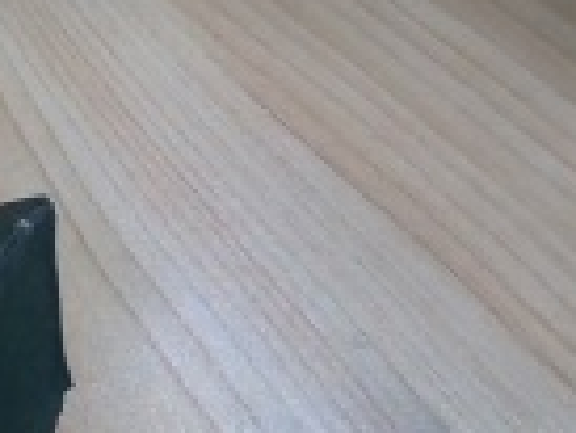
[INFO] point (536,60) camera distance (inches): 7.7
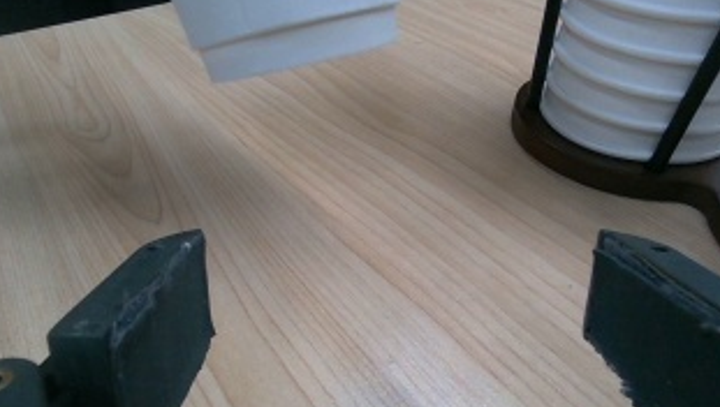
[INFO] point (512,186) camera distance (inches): 8.7
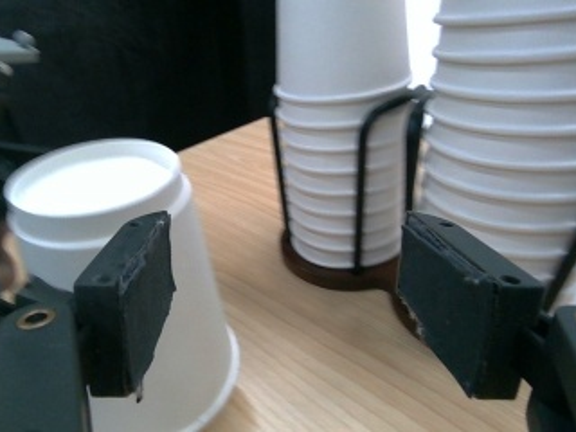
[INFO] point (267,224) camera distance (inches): 14.4
